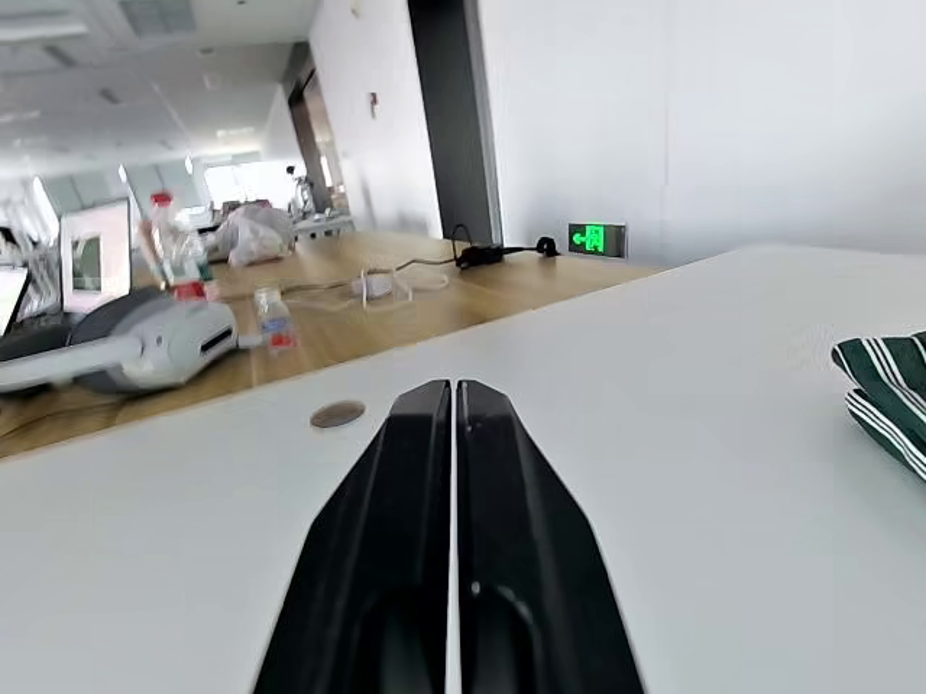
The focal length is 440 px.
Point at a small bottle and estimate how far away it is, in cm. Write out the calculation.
Pixel: (275, 317)
Endpoints: (267, 288), (282, 350)
Apparent size = sqrt((282 - 267)**2 + (350 - 288)**2) = 64 px
Real size ~ 7.9 cm
Distance from the camera = focal length * real size / apparent size = 440 * 7.9 / 64 = 54.3 cm
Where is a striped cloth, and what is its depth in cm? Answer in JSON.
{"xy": [886, 367], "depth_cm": 27.3}
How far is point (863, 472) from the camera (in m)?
0.24
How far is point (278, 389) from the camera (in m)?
0.46
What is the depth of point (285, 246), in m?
1.42
